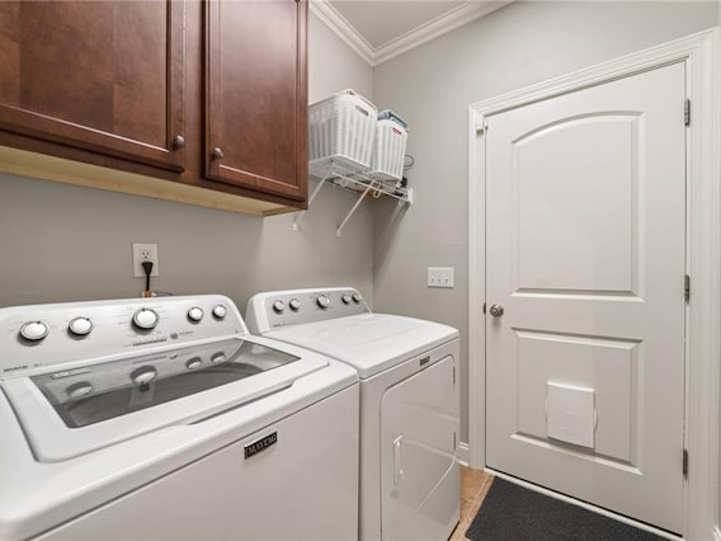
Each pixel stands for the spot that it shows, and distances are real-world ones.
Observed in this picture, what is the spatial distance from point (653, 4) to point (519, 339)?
1753mm

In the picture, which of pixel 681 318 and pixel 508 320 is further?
pixel 508 320

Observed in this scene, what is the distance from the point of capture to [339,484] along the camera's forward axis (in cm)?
87

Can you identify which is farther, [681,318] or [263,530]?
[681,318]

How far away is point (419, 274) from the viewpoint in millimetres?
2265

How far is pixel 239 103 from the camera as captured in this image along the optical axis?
1.14 m

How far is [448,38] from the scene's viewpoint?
215cm

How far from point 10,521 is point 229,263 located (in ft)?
4.05

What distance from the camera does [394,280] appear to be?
2.38 meters

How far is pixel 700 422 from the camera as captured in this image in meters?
1.51

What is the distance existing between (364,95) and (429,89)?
19.3 inches

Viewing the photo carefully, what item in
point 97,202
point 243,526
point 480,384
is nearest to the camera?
point 243,526

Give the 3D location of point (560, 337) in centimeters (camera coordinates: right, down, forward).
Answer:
(108, 36, 181)

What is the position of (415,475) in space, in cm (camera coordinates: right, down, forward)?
(20, 75, 119)

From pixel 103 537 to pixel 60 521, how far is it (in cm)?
8

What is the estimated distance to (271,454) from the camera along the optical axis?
692 millimetres

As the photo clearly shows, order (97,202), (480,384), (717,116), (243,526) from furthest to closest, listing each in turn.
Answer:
(480,384), (717,116), (97,202), (243,526)

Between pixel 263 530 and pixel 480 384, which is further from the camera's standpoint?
pixel 480 384

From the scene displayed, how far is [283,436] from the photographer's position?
28.3 inches

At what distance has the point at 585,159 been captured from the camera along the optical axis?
1.74 meters

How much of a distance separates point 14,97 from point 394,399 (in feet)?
4.16

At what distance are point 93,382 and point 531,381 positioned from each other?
2.00m

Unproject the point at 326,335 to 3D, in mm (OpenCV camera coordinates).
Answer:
(-135, 255, 1261)
